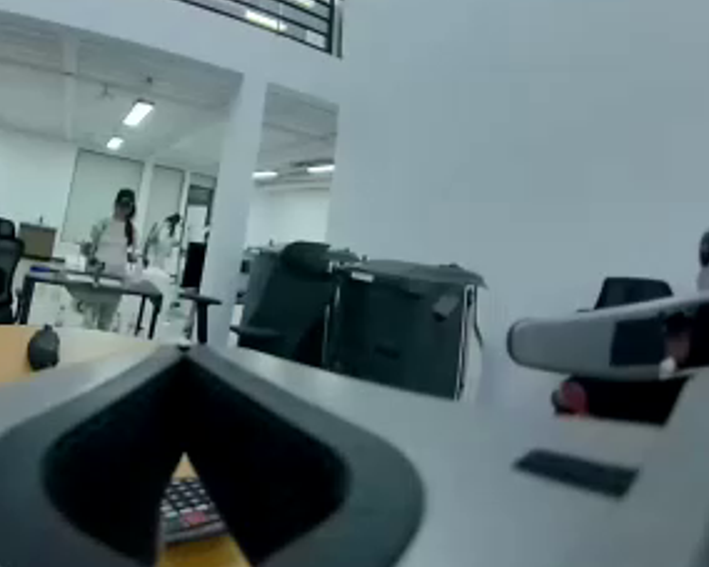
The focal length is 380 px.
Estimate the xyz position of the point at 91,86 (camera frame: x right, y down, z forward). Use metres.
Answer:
(-2.666, -2.013, 2.895)

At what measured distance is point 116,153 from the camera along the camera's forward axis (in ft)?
15.63

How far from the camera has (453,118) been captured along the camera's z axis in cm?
236.6

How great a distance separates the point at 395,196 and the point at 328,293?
116.8cm

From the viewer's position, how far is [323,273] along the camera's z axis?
1897mm

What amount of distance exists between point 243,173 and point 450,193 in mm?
1446

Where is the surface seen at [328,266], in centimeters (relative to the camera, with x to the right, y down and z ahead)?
(-12.5, -8.3, 193.4)

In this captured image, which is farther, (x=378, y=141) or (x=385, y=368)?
(x=378, y=141)

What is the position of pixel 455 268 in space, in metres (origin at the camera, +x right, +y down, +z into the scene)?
(0.501, -0.064, 2.040)

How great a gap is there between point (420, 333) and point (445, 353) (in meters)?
0.18

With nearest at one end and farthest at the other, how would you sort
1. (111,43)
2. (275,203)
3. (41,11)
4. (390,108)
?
(41,11)
(111,43)
(390,108)
(275,203)

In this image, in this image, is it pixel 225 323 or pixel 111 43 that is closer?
pixel 111 43

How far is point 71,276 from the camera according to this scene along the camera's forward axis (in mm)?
2148

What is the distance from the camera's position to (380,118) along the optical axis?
9.194 ft

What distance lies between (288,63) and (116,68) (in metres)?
1.72

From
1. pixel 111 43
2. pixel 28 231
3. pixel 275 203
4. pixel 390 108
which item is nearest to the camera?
pixel 111 43

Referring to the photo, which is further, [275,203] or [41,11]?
[275,203]

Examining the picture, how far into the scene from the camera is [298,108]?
12.357 ft

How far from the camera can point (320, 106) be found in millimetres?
3165

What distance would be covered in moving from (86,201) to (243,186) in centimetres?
368.9

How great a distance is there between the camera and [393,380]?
1.68 m

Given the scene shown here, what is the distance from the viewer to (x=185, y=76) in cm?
298.2

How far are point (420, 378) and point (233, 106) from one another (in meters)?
2.27
